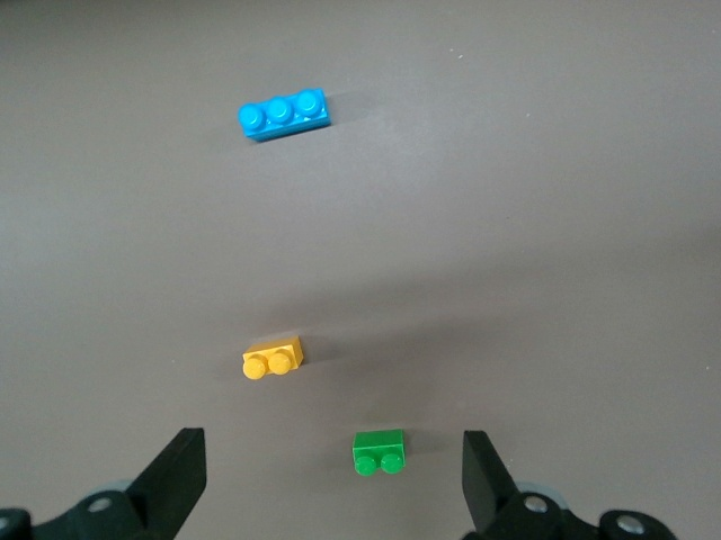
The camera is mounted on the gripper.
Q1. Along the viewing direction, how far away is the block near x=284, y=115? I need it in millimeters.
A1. 464 millimeters, roughly.

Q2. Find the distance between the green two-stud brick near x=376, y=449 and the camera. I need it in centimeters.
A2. About 53.6 centimeters.

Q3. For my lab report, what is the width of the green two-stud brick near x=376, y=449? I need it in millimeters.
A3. I'd estimate 62 millimeters.

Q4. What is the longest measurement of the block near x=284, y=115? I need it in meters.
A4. Maybe 0.094 meters.

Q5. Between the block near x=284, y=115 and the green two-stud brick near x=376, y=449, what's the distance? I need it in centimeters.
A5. The distance is about 40.5 centimeters.

